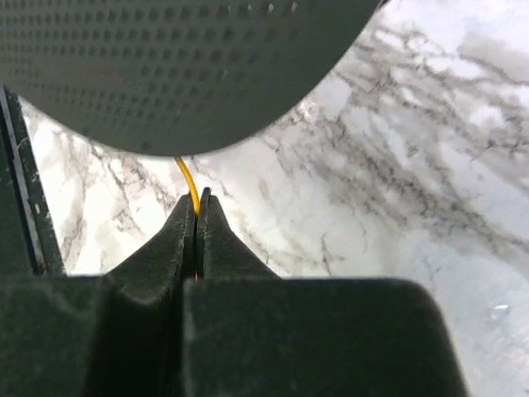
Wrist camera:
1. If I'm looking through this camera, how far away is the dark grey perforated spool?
~3.6 inches
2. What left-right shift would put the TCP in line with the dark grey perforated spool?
0.2 inches to the left
